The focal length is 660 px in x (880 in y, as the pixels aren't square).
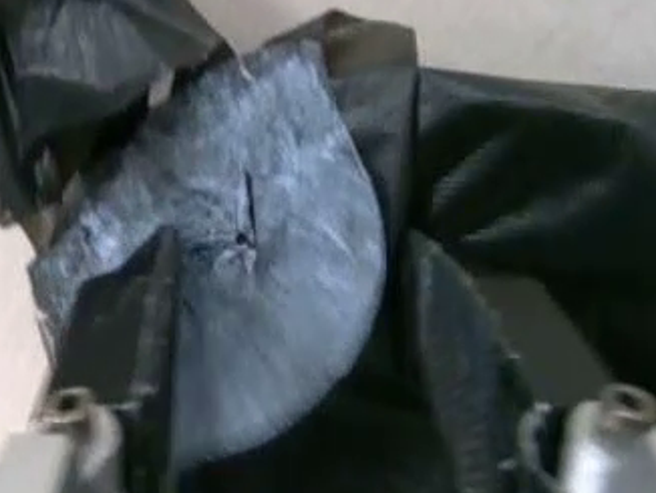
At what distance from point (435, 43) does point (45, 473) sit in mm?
119

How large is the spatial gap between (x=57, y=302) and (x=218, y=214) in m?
0.04

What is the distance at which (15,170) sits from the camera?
0.13 m

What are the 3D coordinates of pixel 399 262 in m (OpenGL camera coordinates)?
(0.013, -0.002, -0.133)

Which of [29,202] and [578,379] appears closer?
[578,379]

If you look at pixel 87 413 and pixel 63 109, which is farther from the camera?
pixel 63 109

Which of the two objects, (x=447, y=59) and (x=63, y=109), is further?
(x=447, y=59)

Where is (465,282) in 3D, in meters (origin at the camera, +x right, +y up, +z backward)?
(0.023, -0.005, -0.117)

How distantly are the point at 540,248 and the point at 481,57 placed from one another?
0.04m

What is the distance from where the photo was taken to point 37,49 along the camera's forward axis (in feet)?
0.41

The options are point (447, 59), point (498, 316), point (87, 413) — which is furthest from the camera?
point (447, 59)

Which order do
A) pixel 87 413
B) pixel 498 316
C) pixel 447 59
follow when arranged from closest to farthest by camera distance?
pixel 87 413
pixel 498 316
pixel 447 59

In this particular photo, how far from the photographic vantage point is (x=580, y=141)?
0.13m

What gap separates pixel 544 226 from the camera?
0.438ft

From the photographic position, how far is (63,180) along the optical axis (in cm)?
13.3

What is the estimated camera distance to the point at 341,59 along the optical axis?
0.13 m

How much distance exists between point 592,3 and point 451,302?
0.07 meters

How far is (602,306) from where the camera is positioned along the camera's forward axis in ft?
0.45

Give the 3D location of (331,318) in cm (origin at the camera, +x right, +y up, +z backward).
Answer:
(0.0, -1.0, -12.0)

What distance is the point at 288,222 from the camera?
123mm

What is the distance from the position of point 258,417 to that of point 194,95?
0.05 meters

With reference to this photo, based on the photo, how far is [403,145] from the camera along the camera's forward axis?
0.416ft
